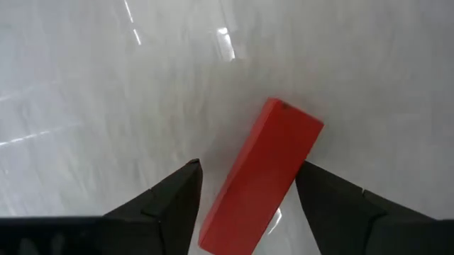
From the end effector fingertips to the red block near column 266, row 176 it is 1.2 centimetres.
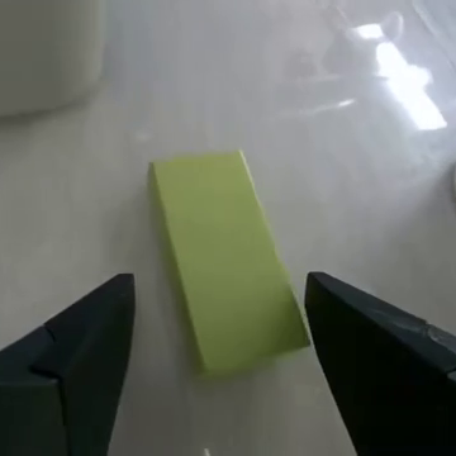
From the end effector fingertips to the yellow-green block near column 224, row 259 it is 0.9 centimetres.
